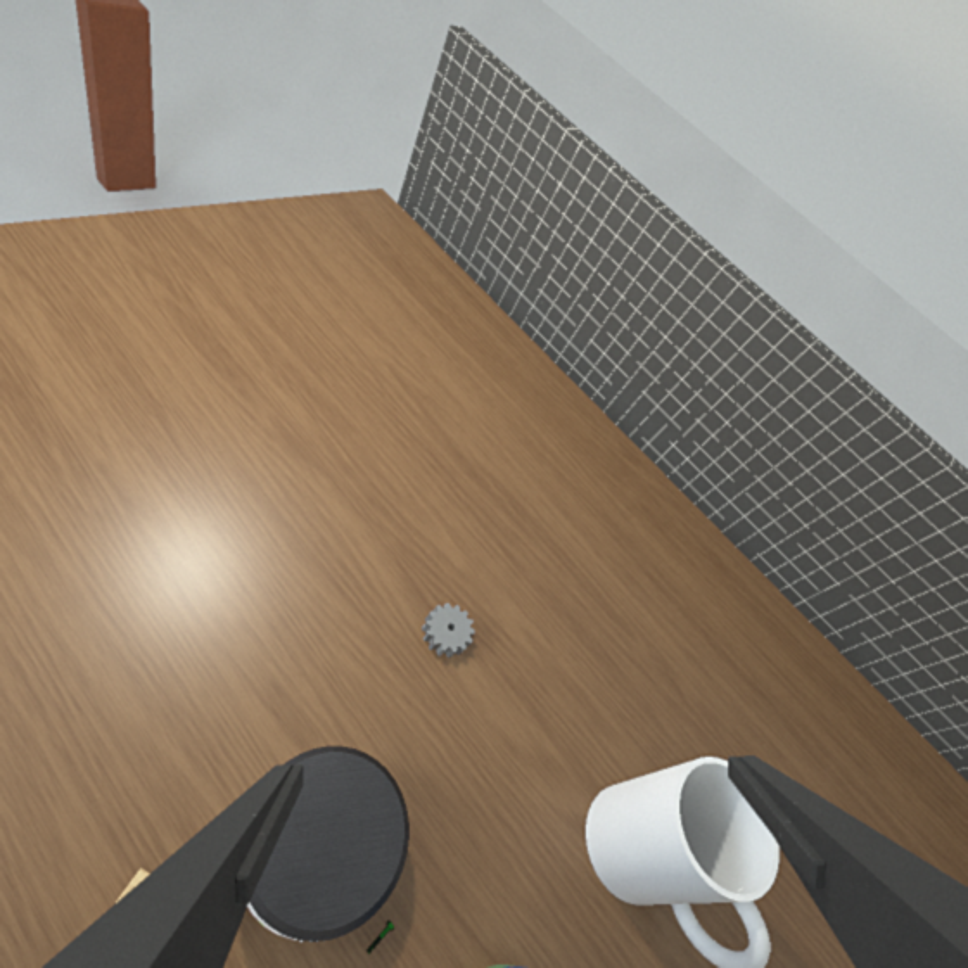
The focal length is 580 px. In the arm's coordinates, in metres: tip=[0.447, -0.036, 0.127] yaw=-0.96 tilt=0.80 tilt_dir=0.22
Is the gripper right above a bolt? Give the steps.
Bolt: pixel (381, 936)
Spot straight below the gripper: (353, 843)
Error right in the image ~ 0.025 m
Error up in the image ~ -0.039 m
Image right, in the arm's axes = (cos(yaw), sin(yaw)) = (cos(-0.96), sin(-0.96)) = (0.574, -0.819)
Image up, in the arm's axes = (-sin(yaw), cos(yaw)) = (0.819, 0.574)
Move = error right * image right + error up * image up = 0.025 * (0.574, -0.819) + (-0.039) * (0.819, 0.574) = (-0.018, -0.043) m
Target = tip + move = (0.447, -0.036) + (-0.018, -0.043) = (0.429, -0.079) m
Length of the move = sqrt((-0.018)**2 + (-0.043)**2) = 0.047 m
Lined up (within 0.02 m)? 0.047 >= 0.02, so no
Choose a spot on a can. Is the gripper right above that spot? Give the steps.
Can: pixel (334, 847)
Spot straight below the gripper: (353, 843)
Error right in the image ~ -0.010 m
Error up in the image ~ -0.002 m
Image right, in the arm's axes = (cos(yaw), sin(yaw)) = (cos(-0.96), sin(-0.96)) = (0.574, -0.819)
Image up, in the arm's axes = (-sin(yaw), cos(yaw)) = (0.819, 0.574)
Move = error right * image right + error up * image up = -0.010 * (0.574, -0.819) + (-0.002) * (0.819, 0.574) = (-0.007, 0.007) m
Target = tip + move = (0.447, -0.036) + (-0.007, 0.007) = (0.440, -0.029) m
Length of the move = sqrt((-0.007)**2 + 0.007**2) = 0.010 m
Lined up (within 0.02 m)? 0.010 < 0.02, so yes
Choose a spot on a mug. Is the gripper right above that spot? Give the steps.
Mug: pixel (662, 861)
Spot straight below the gripper: (353, 843)
Error right in the image ~ 0.161 m
Error up in the image ~ -0.010 m
Image right, in the arm's axes = (cos(yaw), sin(yaw)) = (cos(-0.96), sin(-0.96)) = (0.574, -0.819)
Image up, in the arm's axes = (-sin(yaw), cos(yaw)) = (0.819, 0.574)
Move = error right * image right + error up * image up = 0.161 * (0.574, -0.819) + (-0.010) * (0.819, 0.574) = (0.084, -0.138) m
Target = tip + move = (0.447, -0.036) + (0.084, -0.138) = (0.531, -0.174) m
Length of the move = sqrt(0.084**2 + (-0.138)**2) = 0.162 m
Lined up (within 0.02 m)? 0.162 >= 0.02, so no
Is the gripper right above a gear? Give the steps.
Gear: pixel (448, 630)
Spot straight below the gripper: (353, 843)
Error right in the image ~ 0.058 m
Error up in the image ~ 0.129 m
Image right, in the arm's axes = (cos(yaw), sin(yaw)) = (cos(-0.96), sin(-0.96)) = (0.574, -0.819)
Image up, in the arm's axes = (-sin(yaw), cos(yaw)) = (0.819, 0.574)
Move = error right * image right + error up * image up = 0.058 * (0.574, -0.819) + 0.129 * (0.819, 0.574) = (0.139, 0.027) m
Target = tip + move = (0.447, -0.036) + (0.139, 0.027) = (0.586, -0.009) m
Length of the move = sqrt(0.139**2 + 0.027**2) = 0.142 m
Lined up (within 0.02 m)? 0.142 >= 0.02, so no
